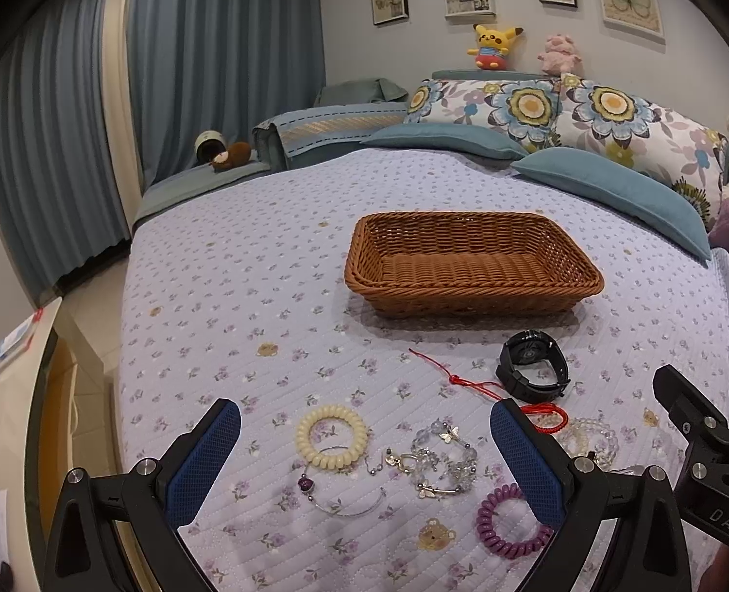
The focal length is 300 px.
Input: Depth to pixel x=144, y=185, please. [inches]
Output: 63.1 inches
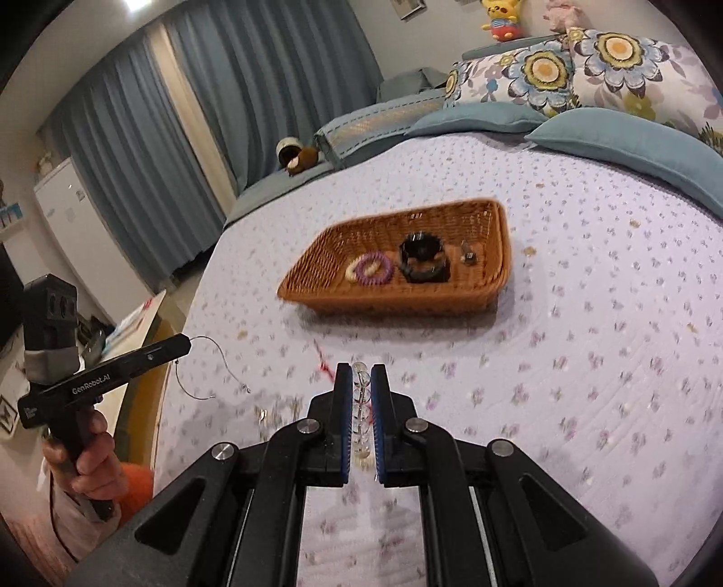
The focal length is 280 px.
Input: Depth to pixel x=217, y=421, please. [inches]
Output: 11.2 inches
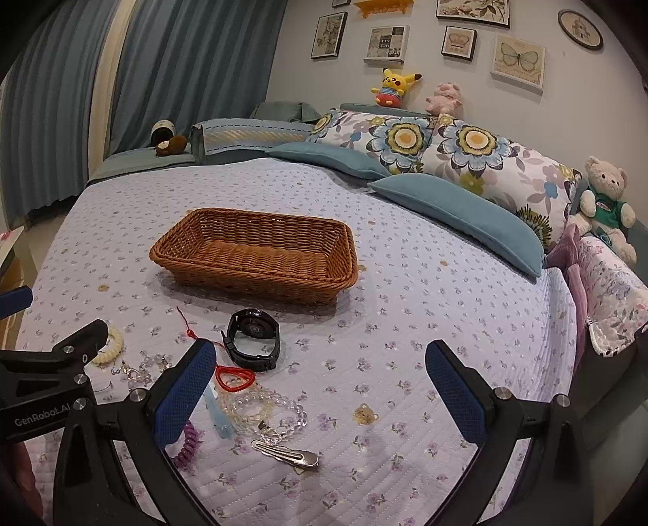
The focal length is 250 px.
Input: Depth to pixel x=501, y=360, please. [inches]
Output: 10.7 inches
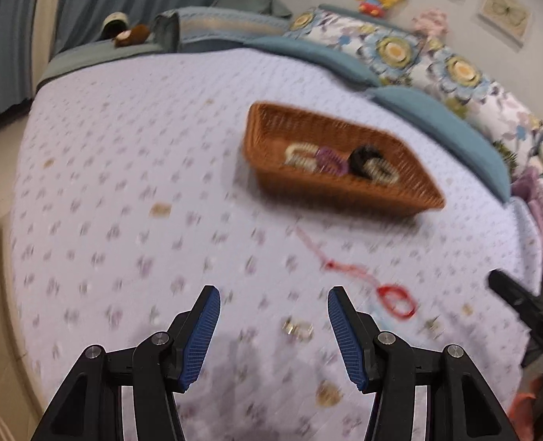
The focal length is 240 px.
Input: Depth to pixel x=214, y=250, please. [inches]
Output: 8.4 inches
